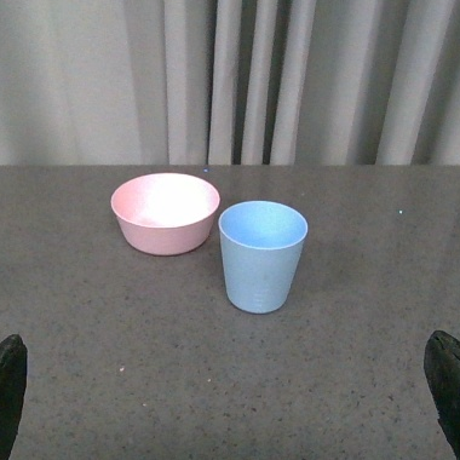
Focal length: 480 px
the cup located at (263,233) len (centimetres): 10.4
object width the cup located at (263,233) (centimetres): 6.5
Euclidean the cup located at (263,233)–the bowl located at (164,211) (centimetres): 16.8
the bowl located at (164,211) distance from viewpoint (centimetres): 59.2
